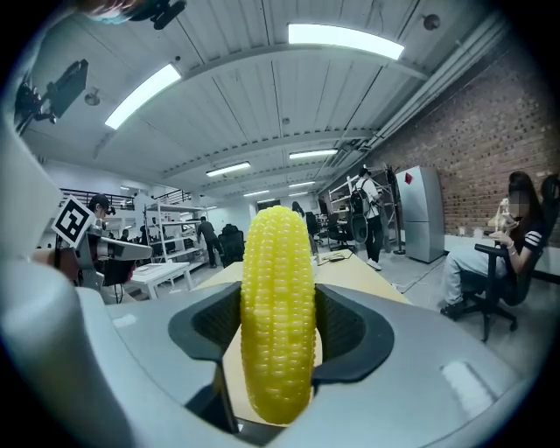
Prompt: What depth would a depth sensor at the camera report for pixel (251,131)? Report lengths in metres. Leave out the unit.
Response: 2.28

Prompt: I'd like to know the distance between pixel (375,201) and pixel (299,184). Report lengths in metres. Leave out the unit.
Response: 3.34

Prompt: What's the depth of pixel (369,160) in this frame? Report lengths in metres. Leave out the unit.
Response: 3.10

